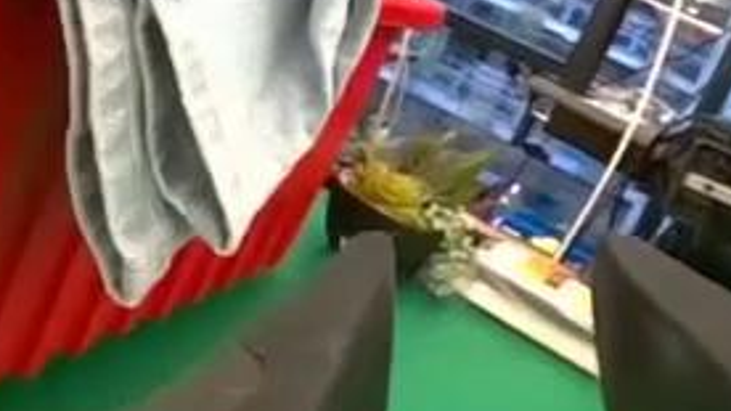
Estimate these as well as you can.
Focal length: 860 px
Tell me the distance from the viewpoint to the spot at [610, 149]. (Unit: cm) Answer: Roughly 108.7 cm.
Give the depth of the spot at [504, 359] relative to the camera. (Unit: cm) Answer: 63.0 cm or so.
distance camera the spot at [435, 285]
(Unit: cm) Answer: That's 66.1 cm.
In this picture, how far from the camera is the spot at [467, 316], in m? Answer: The camera is 0.674 m from the spot at [467, 316].
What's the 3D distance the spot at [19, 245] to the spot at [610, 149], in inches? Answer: About 35.1 in, straight-line.
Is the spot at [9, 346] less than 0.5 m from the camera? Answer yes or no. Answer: Yes.
